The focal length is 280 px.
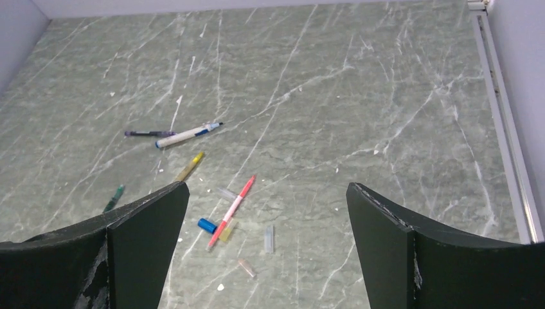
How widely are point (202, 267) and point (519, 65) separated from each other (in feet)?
2.162

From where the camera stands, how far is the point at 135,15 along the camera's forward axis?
759 millimetres

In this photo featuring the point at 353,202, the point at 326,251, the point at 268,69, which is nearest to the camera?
the point at 353,202

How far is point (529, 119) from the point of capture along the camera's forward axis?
46.9cm

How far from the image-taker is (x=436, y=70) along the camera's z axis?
1.755 ft

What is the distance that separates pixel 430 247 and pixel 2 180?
0.807 metres

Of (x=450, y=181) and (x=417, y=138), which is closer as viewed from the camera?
(x=450, y=181)

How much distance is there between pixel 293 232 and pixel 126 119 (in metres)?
0.434

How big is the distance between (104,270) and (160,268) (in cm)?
4.1

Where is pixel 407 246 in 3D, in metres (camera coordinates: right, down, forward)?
(0.038, 0.027, 0.080)

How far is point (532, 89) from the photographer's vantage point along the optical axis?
18.40 inches

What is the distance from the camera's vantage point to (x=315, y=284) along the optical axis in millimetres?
408

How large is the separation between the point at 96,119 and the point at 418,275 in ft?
2.322

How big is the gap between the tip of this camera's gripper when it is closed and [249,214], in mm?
333

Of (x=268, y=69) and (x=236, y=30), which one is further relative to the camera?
(x=236, y=30)

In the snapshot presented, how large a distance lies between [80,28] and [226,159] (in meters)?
0.635

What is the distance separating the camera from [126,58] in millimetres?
689

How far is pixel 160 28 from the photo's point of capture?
71.9 cm

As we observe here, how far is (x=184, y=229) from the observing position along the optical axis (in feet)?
1.559

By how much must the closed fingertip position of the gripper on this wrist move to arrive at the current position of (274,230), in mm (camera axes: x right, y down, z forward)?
(0, 105, 302)

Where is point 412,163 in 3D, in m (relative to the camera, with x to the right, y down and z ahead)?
(0.226, 0.017, 0.464)

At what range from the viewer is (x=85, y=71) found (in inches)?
27.26

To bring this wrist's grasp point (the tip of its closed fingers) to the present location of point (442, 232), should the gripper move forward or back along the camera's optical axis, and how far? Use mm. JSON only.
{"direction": "back", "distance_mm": 71}

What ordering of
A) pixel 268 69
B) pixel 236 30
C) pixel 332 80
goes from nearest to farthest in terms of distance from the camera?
pixel 332 80
pixel 268 69
pixel 236 30

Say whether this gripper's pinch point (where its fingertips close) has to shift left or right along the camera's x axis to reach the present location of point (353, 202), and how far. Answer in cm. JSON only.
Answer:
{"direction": "right", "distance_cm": 4.3}

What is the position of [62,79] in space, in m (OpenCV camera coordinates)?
(-0.542, -0.185, 0.694)

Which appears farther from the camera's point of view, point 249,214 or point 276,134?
point 276,134
